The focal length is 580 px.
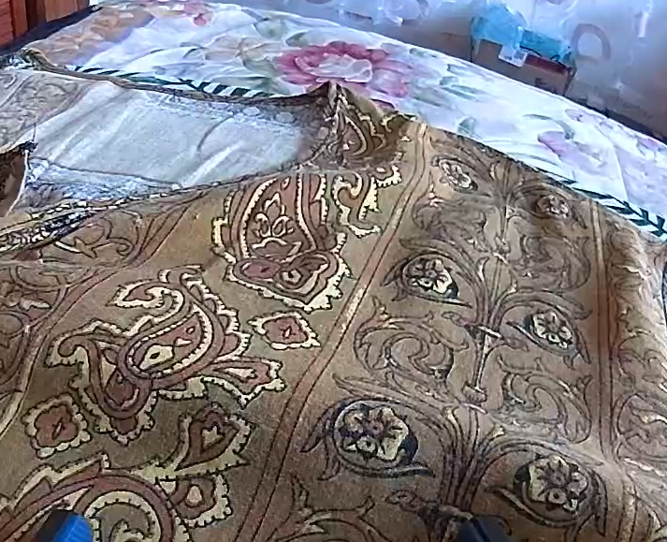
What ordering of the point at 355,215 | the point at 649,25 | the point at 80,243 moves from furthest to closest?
the point at 649,25 → the point at 355,215 → the point at 80,243

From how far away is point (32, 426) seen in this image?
0.400 ft

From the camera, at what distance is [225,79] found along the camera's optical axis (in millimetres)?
916

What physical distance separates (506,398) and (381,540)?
0.182 feet

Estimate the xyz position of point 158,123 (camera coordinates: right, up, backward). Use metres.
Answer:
(-0.074, 0.067, -0.241)

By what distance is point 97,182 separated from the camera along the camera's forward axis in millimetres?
201

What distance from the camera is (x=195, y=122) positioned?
245 mm

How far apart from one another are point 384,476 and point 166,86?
0.22 m

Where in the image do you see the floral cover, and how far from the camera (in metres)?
(466, 80), 1.108 metres

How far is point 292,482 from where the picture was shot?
12.0 centimetres

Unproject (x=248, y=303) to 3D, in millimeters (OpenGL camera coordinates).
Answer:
(-23, -9, -160)

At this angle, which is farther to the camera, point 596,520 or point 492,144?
point 492,144

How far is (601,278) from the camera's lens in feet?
0.65

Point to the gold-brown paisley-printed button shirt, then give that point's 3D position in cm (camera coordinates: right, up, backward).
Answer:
(279, 389), at (-1.3, -2.8, -13.5)

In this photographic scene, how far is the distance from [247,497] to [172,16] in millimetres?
1198

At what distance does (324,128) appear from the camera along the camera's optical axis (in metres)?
0.25

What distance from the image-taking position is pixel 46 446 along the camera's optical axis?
0.12 metres

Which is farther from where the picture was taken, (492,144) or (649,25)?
(649,25)

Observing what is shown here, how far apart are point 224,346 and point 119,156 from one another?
0.11 m
